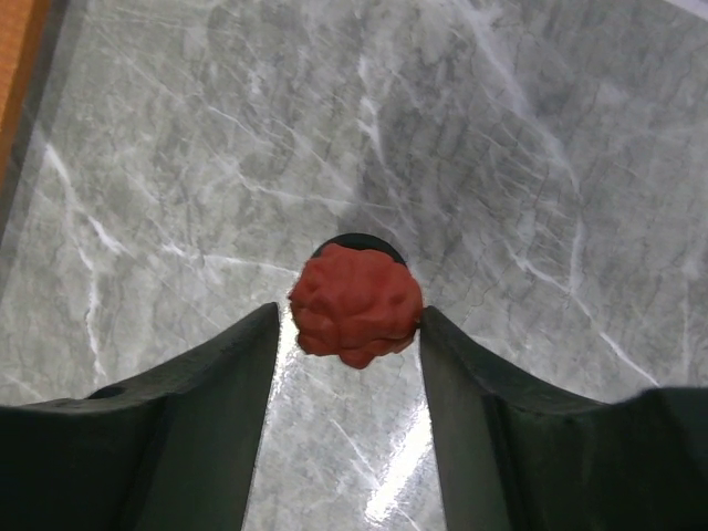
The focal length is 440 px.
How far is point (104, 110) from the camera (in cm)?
18.6
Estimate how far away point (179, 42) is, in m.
0.177
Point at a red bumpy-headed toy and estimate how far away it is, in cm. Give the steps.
Pixel: (356, 304)
Endpoints: (296, 281), (419, 319)
Size in the image = √((419 - 296)² + (319 - 281)²) = 129 px
Physical size ≈ 4.1 cm
Depth = focal length × physical size / size in the image = 440 × 4.1 / 129 = 14.0 cm
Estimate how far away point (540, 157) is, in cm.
16.8
